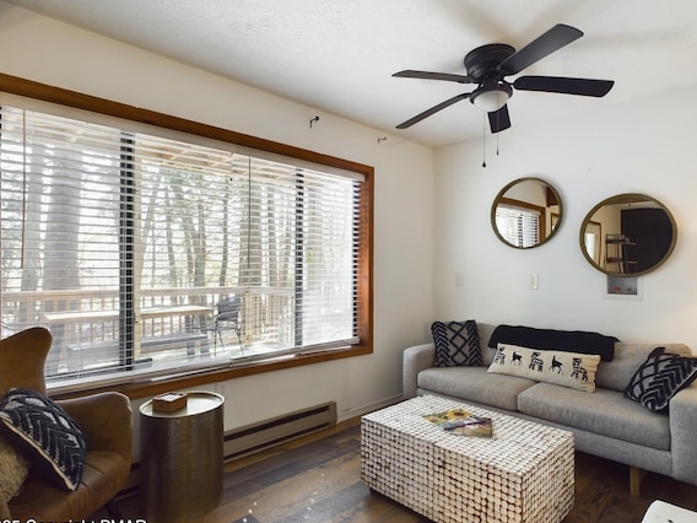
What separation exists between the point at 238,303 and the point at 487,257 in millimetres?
2328

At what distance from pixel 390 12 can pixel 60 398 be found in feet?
8.56

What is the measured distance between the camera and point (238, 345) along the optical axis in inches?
118

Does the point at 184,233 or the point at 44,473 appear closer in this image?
the point at 44,473

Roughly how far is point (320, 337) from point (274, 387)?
61 centimetres

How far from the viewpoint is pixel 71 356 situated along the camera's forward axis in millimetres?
2358

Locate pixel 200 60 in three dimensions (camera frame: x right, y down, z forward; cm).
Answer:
(-91, -124, 264)

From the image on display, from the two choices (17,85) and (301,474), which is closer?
(17,85)

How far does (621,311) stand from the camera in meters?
3.15

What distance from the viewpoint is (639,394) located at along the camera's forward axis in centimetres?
254

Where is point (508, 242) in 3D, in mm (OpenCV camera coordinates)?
(1452, -172, 3802)

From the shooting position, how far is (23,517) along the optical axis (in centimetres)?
152

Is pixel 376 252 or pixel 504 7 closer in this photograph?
pixel 504 7

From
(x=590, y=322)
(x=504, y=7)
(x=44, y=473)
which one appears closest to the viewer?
(x=44, y=473)

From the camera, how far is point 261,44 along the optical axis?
95.6 inches

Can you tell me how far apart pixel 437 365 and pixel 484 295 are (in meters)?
0.86

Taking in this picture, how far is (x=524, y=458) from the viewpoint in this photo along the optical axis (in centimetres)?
191

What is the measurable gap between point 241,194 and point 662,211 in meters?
3.00

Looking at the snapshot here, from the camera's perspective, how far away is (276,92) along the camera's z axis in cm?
311

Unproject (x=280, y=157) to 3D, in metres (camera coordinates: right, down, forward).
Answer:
(-0.51, -0.78, 3.21)

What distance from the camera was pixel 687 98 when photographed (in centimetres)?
286

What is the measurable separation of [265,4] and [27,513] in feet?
7.55

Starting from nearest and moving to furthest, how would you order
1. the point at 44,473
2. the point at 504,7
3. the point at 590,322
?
the point at 44,473
the point at 504,7
the point at 590,322
